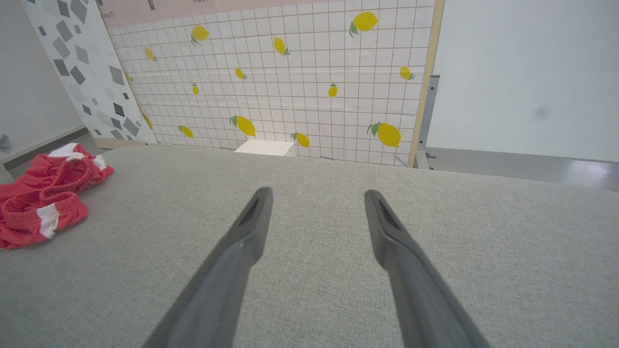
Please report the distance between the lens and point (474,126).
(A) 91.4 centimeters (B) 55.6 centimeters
(A)

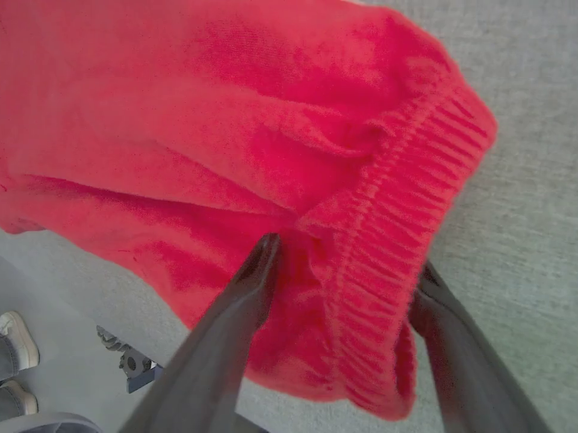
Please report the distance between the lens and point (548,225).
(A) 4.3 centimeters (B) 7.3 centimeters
(B)

